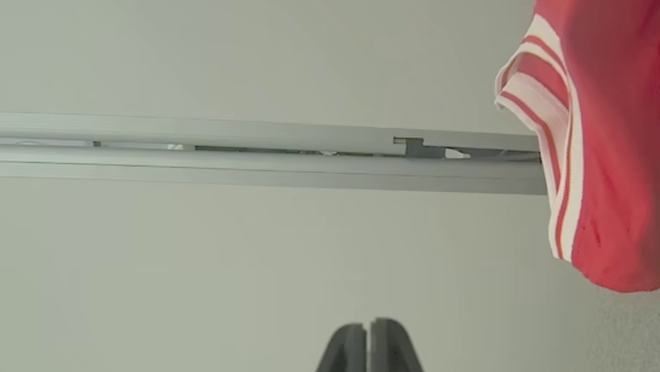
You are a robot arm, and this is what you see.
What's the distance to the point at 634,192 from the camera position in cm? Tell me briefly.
20.0 centimeters.
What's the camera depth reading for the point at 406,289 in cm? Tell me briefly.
74.3 centimeters, roughly.
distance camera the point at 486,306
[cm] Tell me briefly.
Approximately 74.8 centimeters.
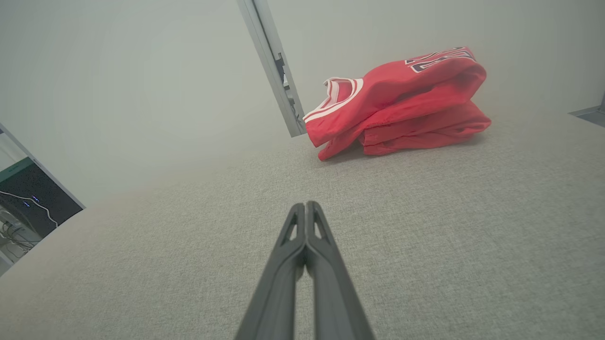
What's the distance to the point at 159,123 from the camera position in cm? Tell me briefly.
77.4 centimeters.
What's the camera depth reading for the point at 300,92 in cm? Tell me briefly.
72.6 centimeters, roughly.
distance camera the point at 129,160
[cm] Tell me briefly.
Approximately 85.3 centimeters.
